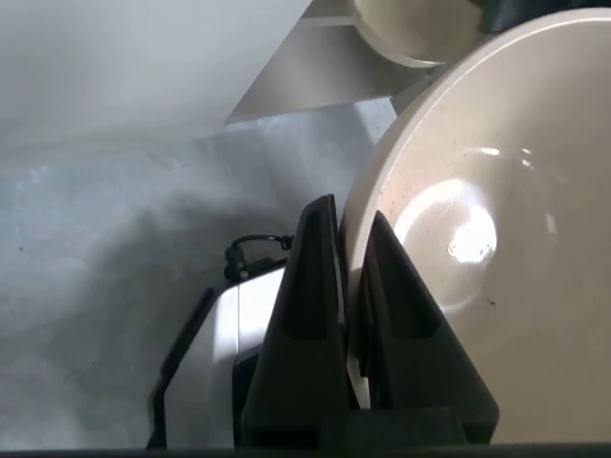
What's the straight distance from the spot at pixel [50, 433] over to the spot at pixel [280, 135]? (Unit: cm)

64.5 cm.

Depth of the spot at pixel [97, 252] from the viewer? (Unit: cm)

68.0 cm.

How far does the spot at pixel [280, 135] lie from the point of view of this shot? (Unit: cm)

84.6 cm.

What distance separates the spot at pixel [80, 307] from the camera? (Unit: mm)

663 mm.

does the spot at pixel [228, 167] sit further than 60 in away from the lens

No.

